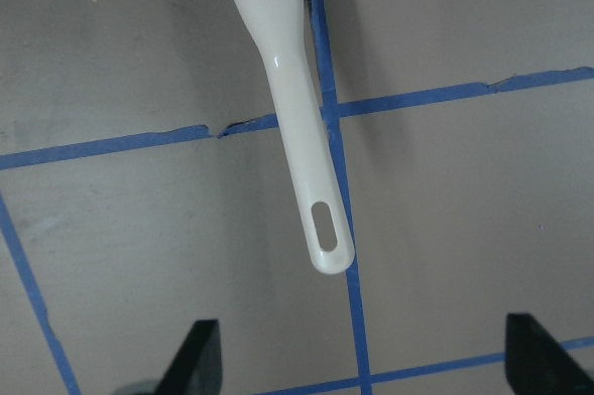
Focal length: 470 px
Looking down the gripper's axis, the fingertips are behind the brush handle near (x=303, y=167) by 0.09 m.
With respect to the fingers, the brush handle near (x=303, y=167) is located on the left.
